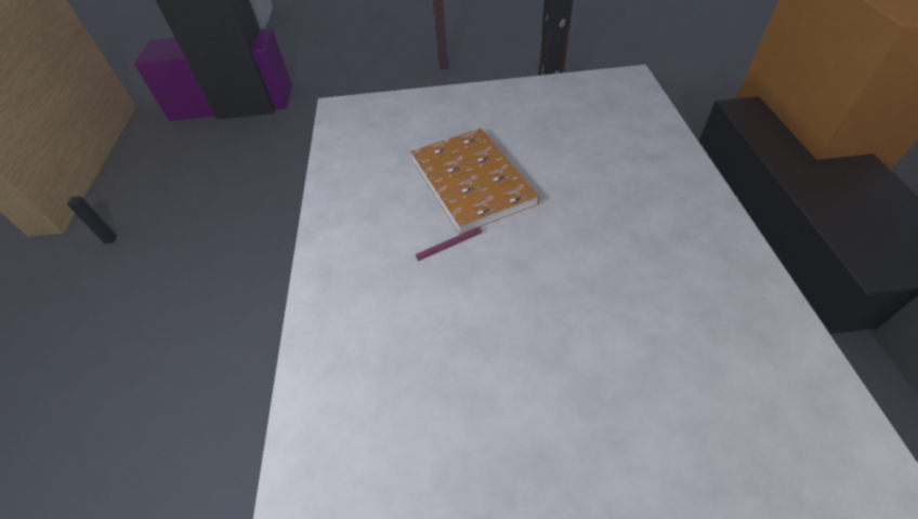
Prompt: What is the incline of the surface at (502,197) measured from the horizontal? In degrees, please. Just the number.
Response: 0

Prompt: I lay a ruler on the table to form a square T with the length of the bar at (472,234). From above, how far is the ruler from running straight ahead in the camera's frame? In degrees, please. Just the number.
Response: 28

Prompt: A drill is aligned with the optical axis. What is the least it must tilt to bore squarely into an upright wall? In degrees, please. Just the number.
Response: 51

